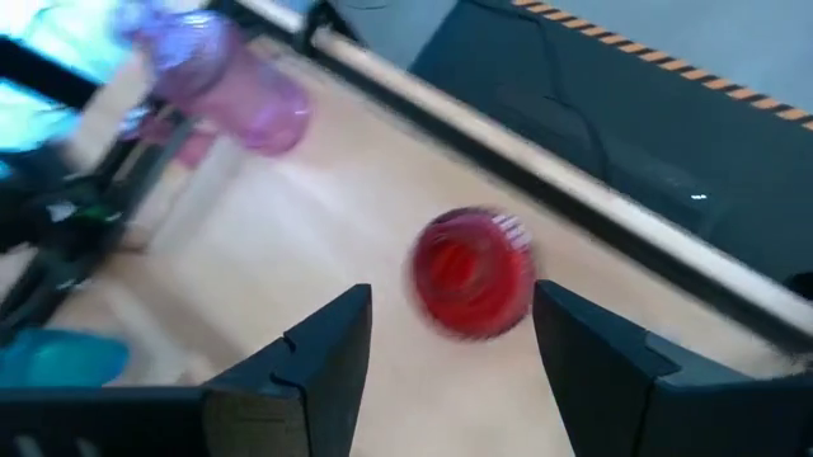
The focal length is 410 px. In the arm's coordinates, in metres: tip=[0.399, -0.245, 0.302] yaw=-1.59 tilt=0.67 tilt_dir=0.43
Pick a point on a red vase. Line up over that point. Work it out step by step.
Red vase: pixel (473, 273)
Spot straight below the gripper: (493, 310)
Error right in the image ≈ -0.007 m
Error up in the image ≈ 0.016 m
Image right, in the arm's axes = (cos(yaw), sin(yaw)) = (cos(-1.59), sin(-1.59)) = (-0.019, -1.000)
Image up, in the arm's axes = (-sin(yaw), cos(yaw)) = (1.000, -0.019)
Move = error right × image right + error up × image up = -0.007 × (-0.019, -1.000) + 0.016 × (1.000, -0.019) = (0.016, 0.007) m
Goal = tip + move = (0.399, -0.245) + (0.016, 0.007) = (0.415, -0.238) m
Distance to move = √(0.016² + 0.007²) = 0.017 m
Already lined up (within 0.02 m)? 0.017 < 0.02, so yes
